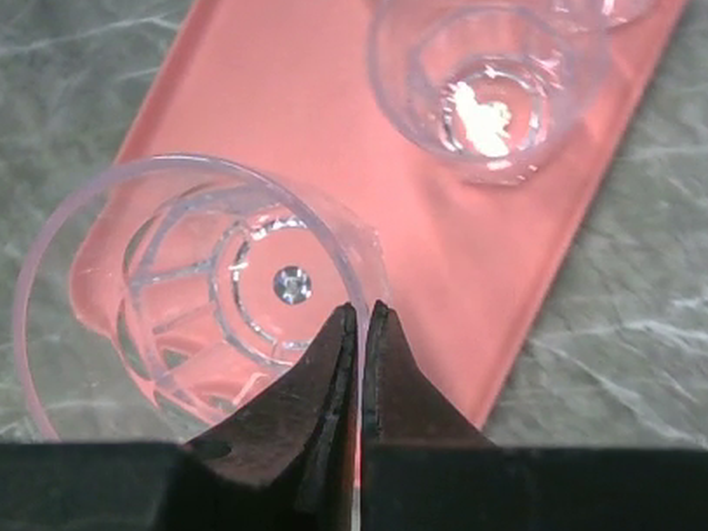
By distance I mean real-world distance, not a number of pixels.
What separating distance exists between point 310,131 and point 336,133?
0.014 m

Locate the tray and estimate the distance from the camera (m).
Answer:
(253, 35), 0.353 m

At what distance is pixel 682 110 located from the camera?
11.98 inches

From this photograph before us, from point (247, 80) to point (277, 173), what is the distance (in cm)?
5.2

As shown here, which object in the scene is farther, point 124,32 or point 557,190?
point 124,32

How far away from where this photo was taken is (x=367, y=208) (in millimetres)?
333

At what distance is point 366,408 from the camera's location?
3.61 inches

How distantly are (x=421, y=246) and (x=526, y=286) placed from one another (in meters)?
0.052

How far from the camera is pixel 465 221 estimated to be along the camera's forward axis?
32.1 cm

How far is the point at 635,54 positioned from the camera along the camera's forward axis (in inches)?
12.05

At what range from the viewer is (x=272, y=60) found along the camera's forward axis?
35.0cm

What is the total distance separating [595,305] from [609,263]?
2.0 centimetres

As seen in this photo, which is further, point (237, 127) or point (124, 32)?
point (124, 32)

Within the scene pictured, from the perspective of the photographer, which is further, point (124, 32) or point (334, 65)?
point (124, 32)

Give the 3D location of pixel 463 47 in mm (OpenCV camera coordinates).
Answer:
(53, -106, 327)

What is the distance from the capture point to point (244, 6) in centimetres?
35.6

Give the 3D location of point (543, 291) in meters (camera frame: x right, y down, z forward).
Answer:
(0.084, 0.011, 0.300)

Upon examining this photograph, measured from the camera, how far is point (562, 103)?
313mm
